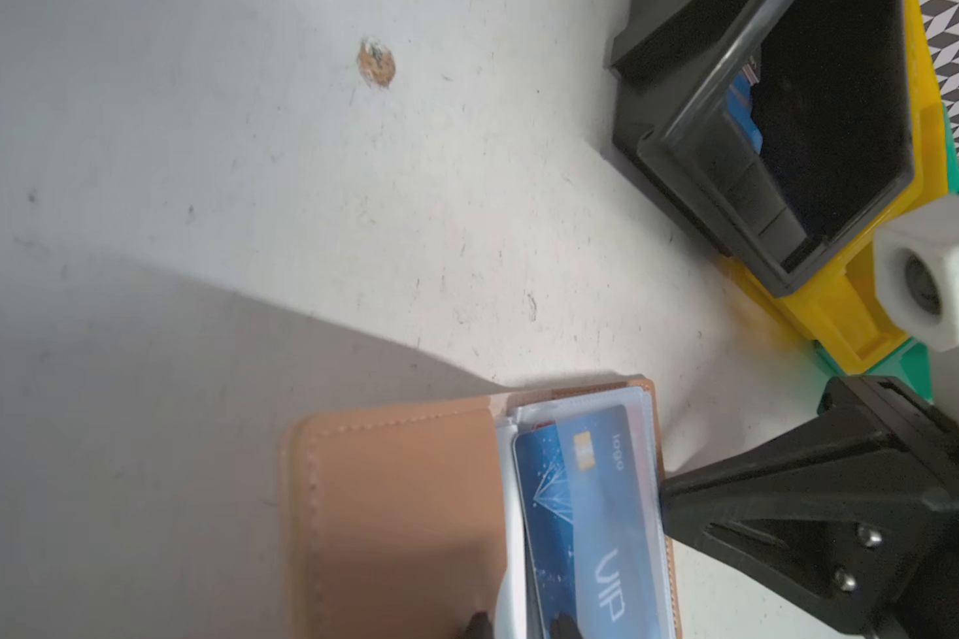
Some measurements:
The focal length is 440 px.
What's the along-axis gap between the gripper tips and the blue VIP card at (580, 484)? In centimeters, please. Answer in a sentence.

Along the tool axis, the blue VIP card at (580, 484) sits beyond the tool tip by 5.3 cm.

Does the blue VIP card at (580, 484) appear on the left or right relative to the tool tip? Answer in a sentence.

Measured against the claw, the blue VIP card at (580, 484) lies right.

